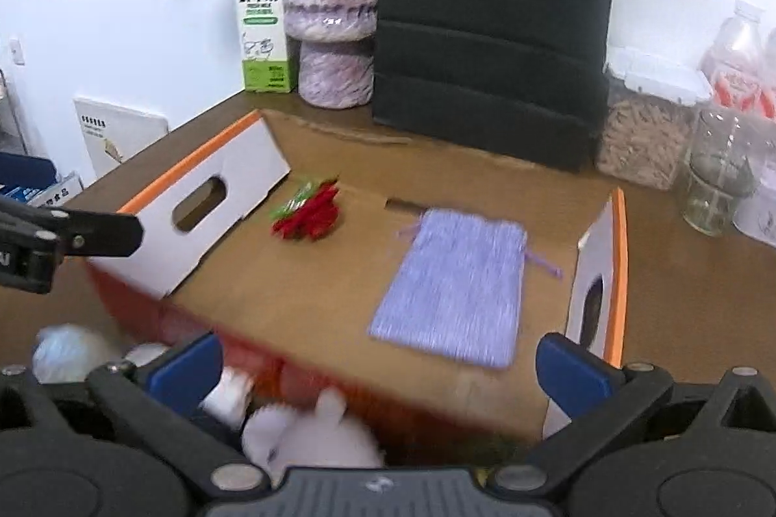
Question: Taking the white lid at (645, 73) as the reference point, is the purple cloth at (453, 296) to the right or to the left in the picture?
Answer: Left.

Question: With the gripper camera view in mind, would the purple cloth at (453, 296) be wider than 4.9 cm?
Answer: Yes.

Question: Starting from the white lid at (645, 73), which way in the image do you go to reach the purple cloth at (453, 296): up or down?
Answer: Down.

